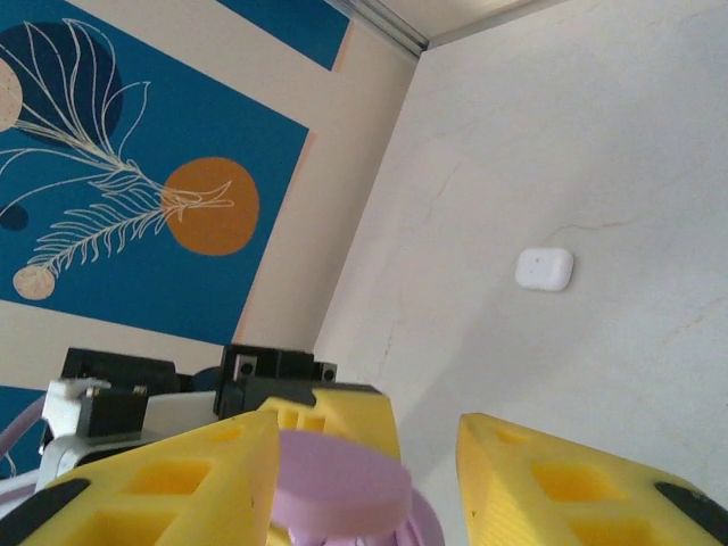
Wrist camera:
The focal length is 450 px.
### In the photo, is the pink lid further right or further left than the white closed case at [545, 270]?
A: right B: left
B

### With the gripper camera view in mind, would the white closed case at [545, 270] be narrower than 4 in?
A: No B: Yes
B

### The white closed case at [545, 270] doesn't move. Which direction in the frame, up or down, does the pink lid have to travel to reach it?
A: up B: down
A

